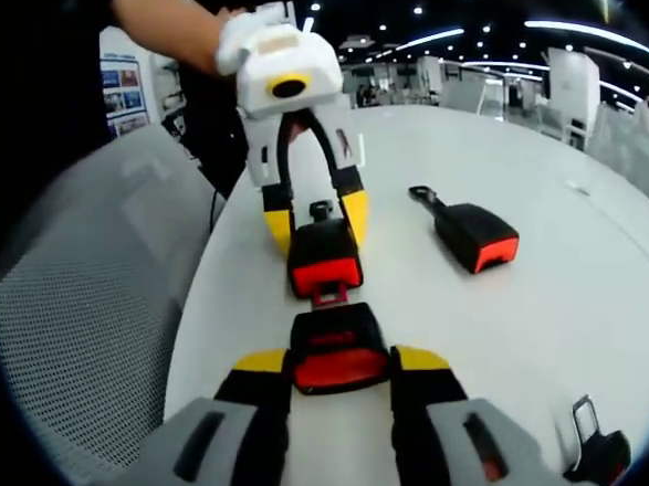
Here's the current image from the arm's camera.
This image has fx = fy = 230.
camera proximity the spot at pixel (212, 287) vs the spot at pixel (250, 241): The spot at pixel (212, 287).
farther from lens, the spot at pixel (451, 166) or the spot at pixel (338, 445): The spot at pixel (451, 166).
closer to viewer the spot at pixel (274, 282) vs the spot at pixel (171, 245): The spot at pixel (274, 282).
